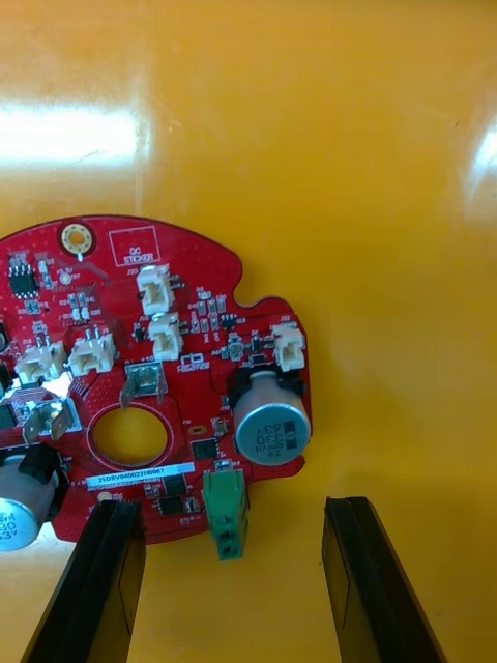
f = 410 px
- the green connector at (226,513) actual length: 22 millimetres
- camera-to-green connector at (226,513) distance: 99 millimetres
